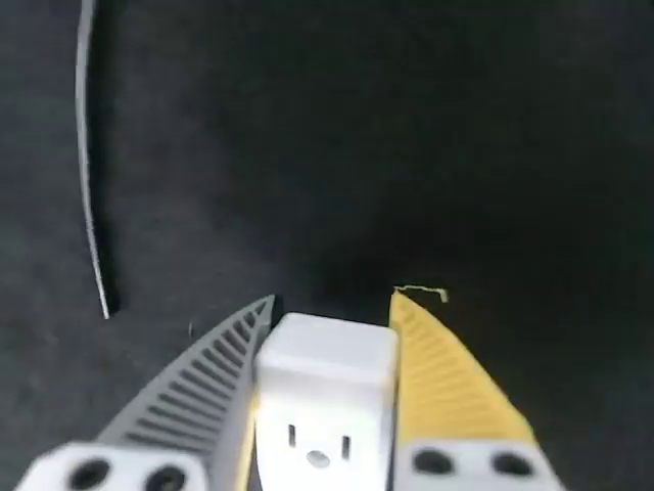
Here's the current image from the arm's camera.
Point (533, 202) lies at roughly 13 cm from the camera.
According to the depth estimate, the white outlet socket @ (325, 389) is 9 cm from the camera.
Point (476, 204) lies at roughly 13 cm from the camera.
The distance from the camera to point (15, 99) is 13 cm.
